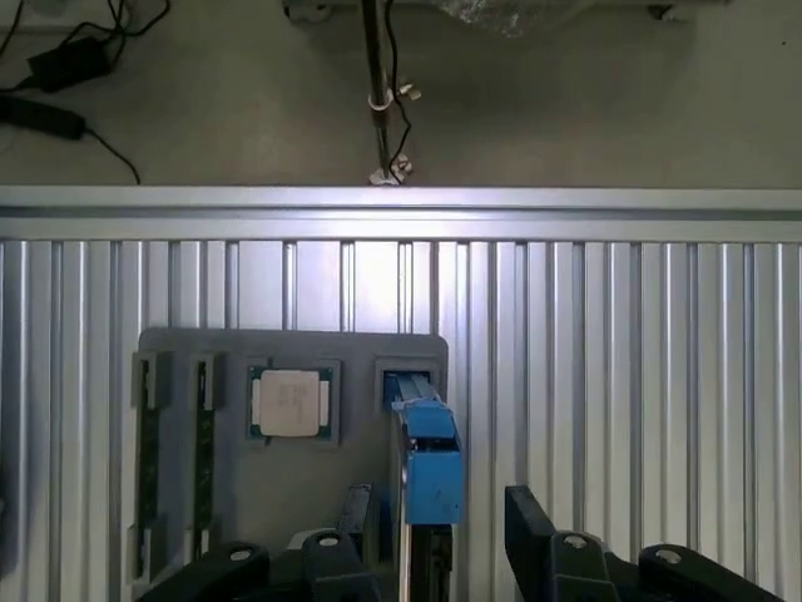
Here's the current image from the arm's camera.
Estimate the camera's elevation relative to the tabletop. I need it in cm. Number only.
33.5
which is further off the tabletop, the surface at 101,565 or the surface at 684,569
surface at 684,569
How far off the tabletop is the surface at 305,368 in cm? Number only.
1.7
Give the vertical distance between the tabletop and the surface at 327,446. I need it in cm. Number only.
1.9
